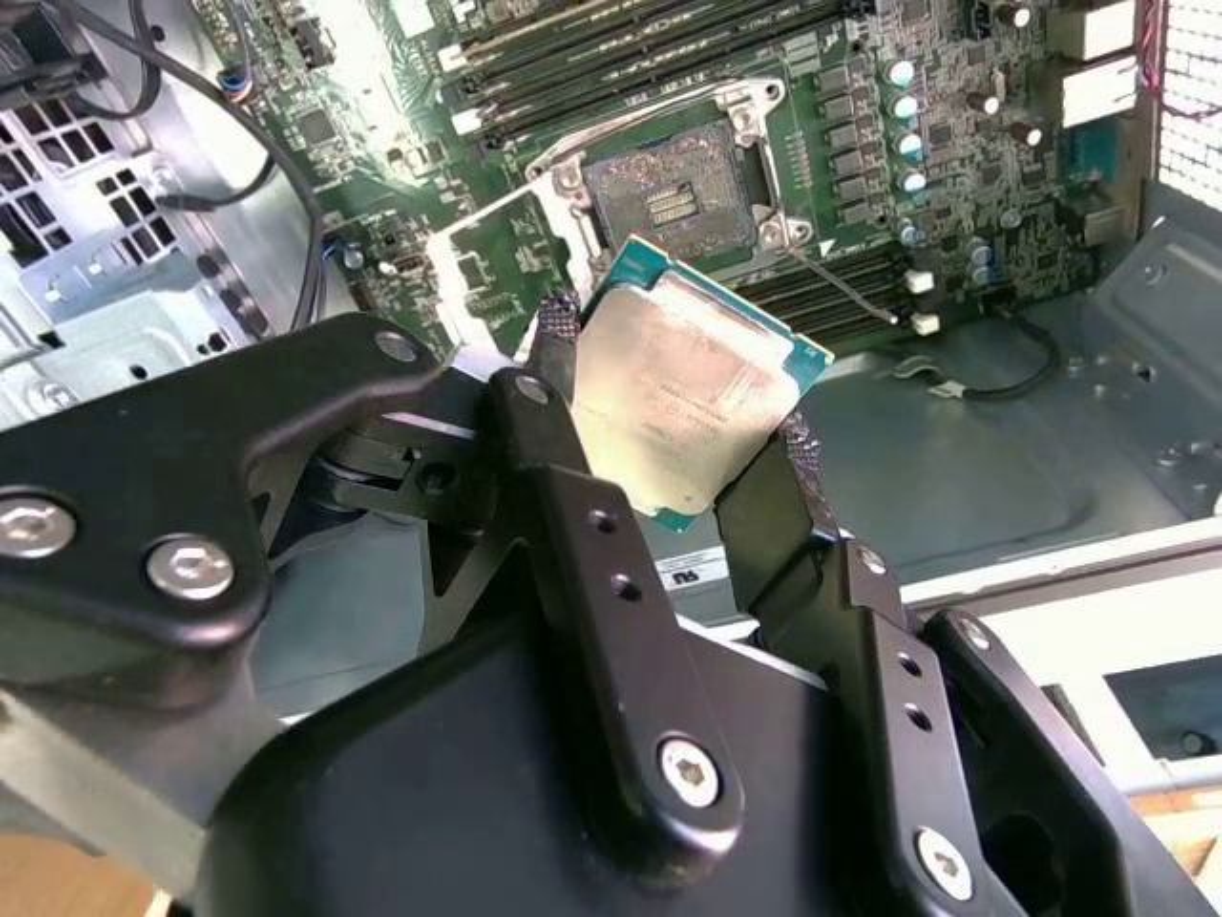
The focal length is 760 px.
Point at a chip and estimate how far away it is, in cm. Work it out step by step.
Position in the image: (697, 392)
Edge pixels: (578, 333), (760, 448)
Size in pixels = √((760 - 578)² + (448 - 333)²) = 215 px
Real size ≈ 4.3 cm
Depth = focal length × real size / size in pixels = 760 × 4.3 / 215 = 15.2 cm
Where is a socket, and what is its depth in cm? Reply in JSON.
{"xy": [671, 191], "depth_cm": 30.0}
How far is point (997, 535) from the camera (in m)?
0.238
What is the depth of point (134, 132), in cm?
30.7
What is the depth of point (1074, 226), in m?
0.290
